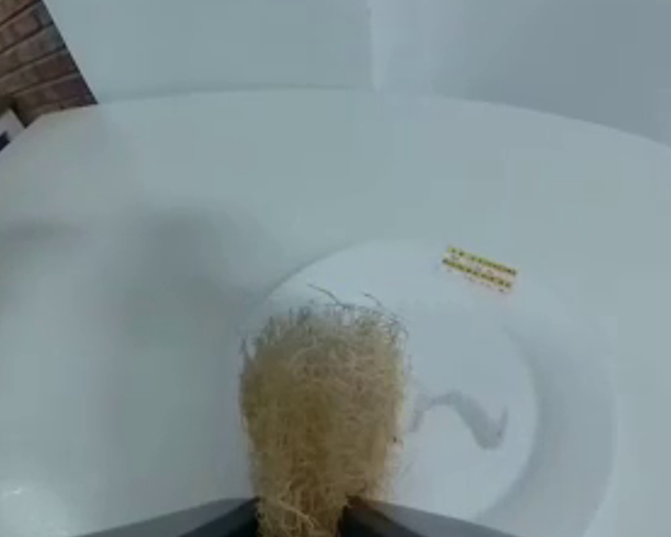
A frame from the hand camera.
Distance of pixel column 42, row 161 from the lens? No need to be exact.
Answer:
Estimated at 36 cm.
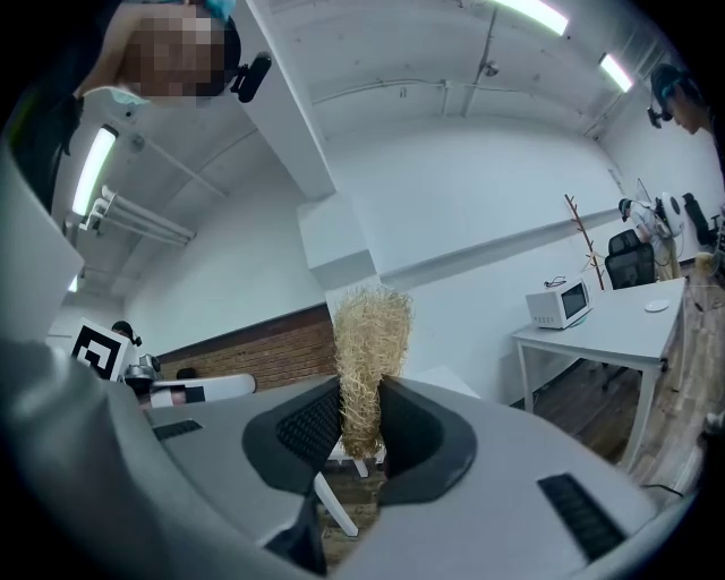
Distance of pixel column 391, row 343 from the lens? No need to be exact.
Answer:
Estimated at 10 cm.
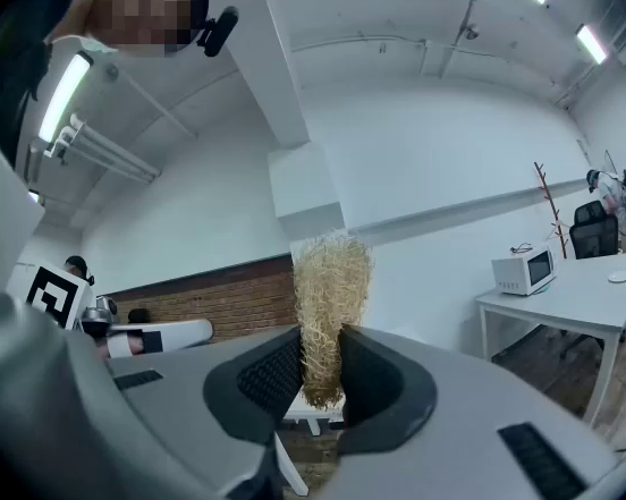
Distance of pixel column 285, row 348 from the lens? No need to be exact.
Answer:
Estimated at 8 cm.
